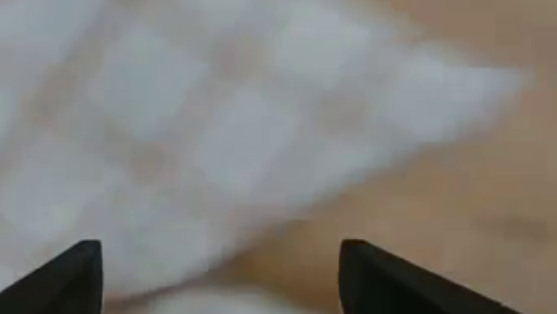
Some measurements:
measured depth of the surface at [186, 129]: 24.9 cm
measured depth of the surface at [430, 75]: 24.9 cm
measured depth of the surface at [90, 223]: 24.7 cm
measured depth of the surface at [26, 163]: 25.0 cm
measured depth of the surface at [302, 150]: 24.7 cm
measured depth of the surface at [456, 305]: 8.0 cm
